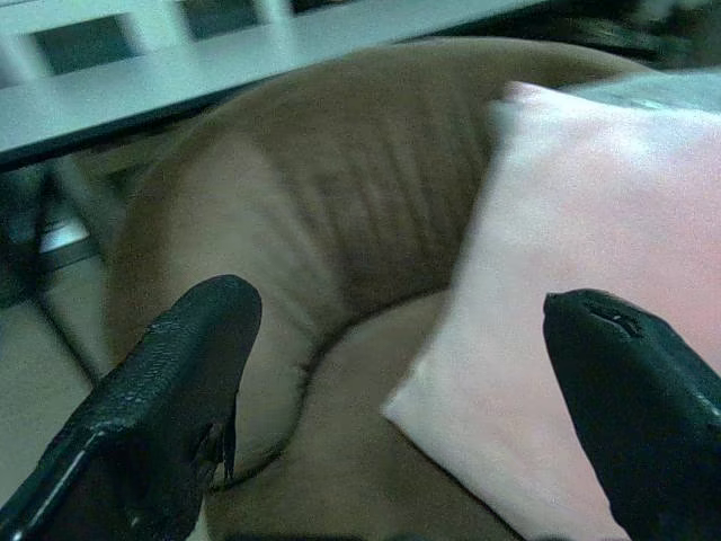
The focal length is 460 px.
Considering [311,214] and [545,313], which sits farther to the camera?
[311,214]

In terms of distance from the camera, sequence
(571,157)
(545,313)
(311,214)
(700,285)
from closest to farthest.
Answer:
(545,313) → (700,285) → (571,157) → (311,214)

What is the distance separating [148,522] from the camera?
6.5 centimetres

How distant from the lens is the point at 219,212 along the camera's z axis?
56.0 cm

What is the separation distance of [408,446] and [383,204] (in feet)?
1.106

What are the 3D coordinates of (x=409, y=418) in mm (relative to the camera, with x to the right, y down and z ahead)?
(45, 159, 490)

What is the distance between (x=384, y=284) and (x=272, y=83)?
1.133ft

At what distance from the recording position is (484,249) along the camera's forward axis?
44.0 cm

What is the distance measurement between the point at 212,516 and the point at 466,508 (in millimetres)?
300

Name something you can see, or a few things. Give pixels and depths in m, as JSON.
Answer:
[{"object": "pink pillow", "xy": [586, 258], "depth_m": 0.355}]

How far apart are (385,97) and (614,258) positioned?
0.446 meters

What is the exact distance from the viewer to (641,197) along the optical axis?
339mm

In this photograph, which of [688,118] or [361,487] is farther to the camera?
[361,487]

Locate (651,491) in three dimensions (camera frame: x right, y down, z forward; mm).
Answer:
(42, 33, 68)

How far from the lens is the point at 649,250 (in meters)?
0.326

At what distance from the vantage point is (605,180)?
361 mm

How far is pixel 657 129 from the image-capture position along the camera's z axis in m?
0.354

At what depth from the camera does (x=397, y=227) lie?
2.284 ft
